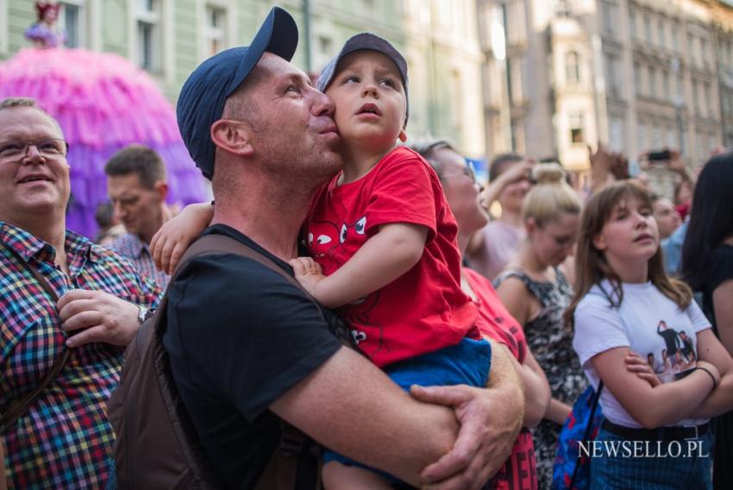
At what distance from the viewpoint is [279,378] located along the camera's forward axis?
1.74m

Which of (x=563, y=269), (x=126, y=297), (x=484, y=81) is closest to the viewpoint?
(x=126, y=297)

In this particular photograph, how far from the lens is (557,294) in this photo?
4215 millimetres

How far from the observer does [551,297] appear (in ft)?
13.6

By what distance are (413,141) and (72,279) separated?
6.51 ft

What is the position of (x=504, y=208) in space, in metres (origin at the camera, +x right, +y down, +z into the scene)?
(1.08, -0.29, 6.07)

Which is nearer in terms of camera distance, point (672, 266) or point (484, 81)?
point (672, 266)

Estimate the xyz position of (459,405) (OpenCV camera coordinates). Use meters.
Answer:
(0.23, 0.40, 1.93)

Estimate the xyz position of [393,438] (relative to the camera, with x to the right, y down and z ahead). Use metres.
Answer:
(0.06, 0.44, 1.78)

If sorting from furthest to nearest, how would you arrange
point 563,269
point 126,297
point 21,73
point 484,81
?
point 484,81, point 21,73, point 563,269, point 126,297

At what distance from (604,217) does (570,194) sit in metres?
1.11

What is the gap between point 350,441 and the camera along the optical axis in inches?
69.6

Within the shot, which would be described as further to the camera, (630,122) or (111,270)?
(630,122)

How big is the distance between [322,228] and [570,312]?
5.77ft

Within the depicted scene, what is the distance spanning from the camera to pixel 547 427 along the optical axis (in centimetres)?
388

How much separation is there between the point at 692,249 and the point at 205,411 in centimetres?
280

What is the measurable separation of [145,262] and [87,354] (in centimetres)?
217

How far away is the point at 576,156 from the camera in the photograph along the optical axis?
4088 cm

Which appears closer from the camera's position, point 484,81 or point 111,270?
point 111,270

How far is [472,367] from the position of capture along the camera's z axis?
2104mm

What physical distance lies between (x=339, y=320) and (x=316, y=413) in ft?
1.19

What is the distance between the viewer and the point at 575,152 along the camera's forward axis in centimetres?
4088

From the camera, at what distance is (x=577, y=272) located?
12.1 ft
